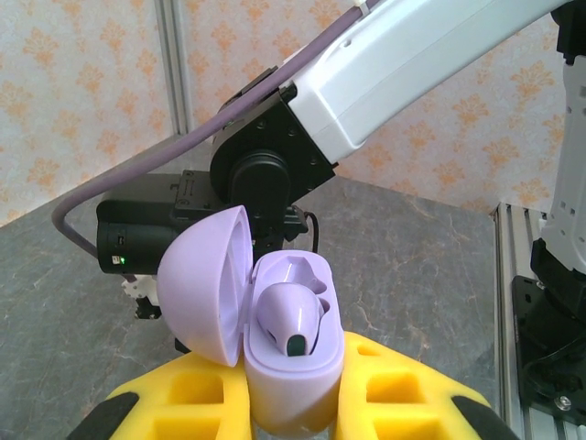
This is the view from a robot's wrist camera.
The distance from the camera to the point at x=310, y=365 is 0.063 m.
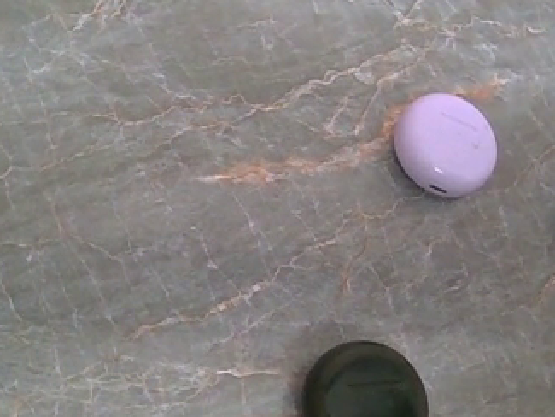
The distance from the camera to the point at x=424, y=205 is 0.307 m.
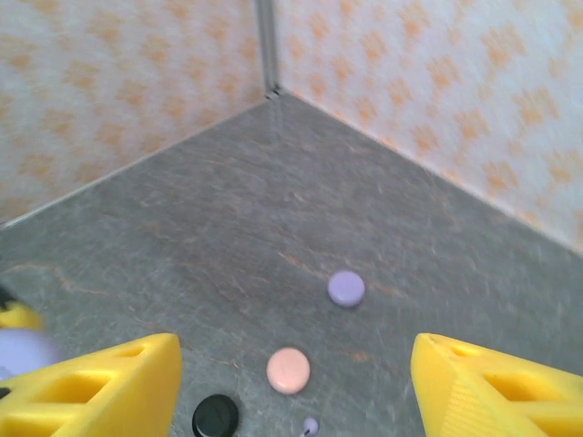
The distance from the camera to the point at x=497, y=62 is 0.490 m.
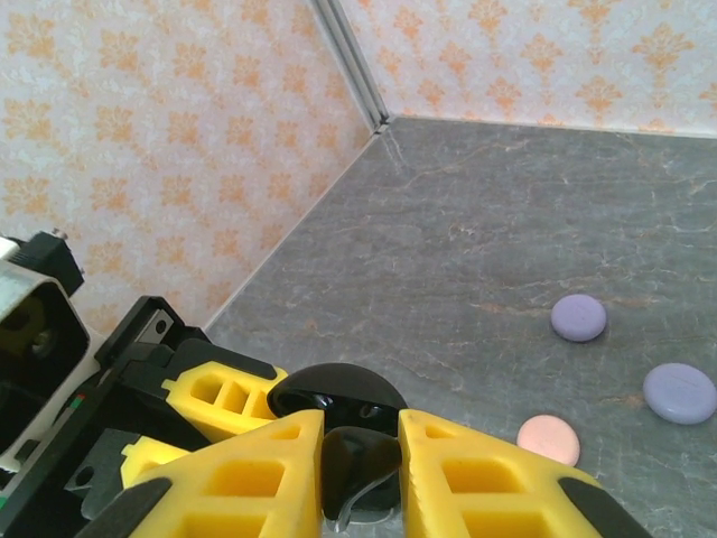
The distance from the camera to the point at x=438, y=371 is 0.472 m.
